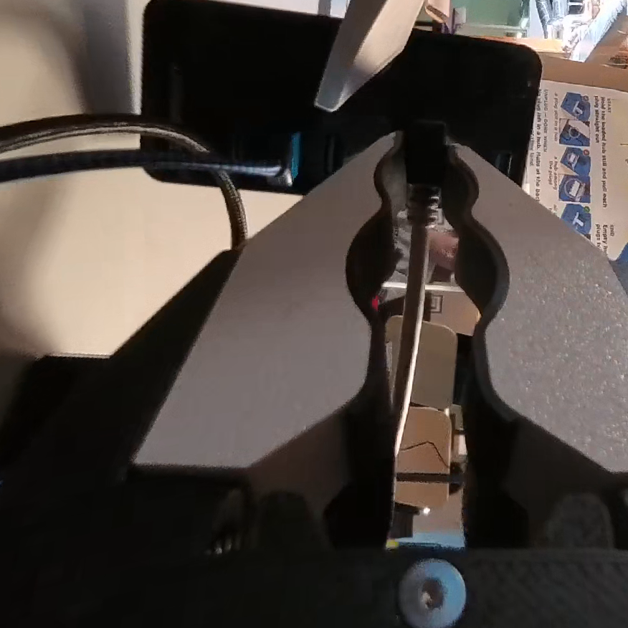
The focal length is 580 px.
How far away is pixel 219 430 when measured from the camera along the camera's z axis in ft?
0.250

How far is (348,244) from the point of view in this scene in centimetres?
9.9

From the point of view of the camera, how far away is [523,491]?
0.244 ft

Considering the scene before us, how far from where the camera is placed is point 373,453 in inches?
3.25

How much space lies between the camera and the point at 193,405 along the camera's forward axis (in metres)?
0.079

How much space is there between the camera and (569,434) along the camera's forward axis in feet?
0.223

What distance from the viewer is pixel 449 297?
103.1cm

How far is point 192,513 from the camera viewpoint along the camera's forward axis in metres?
0.069

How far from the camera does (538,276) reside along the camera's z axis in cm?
8.8
